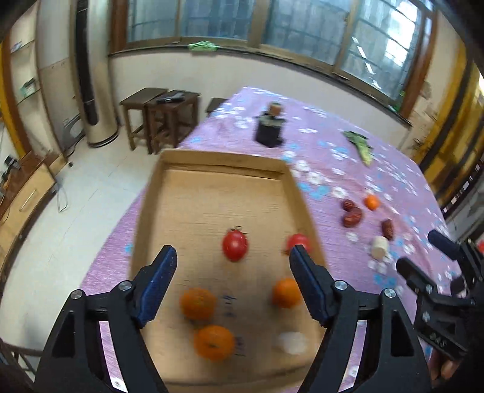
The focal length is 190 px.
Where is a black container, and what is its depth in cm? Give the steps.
Position in the image: (270, 128)
Endpoints: (256, 123), (283, 126)
Apparent size = sqrt((283 - 256)**2 + (126 - 123)**2) = 27 px
Real size ~ 5.4 cm
Depth = focal length * real size / apparent size = 190 * 5.4 / 27 = 38.0 cm
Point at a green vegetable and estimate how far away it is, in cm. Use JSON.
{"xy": [360, 145], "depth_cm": 45.9}
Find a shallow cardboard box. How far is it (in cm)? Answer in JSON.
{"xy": [223, 159], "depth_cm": 27.9}
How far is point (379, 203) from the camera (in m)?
0.31
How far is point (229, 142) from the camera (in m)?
0.35
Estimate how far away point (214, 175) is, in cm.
29.1
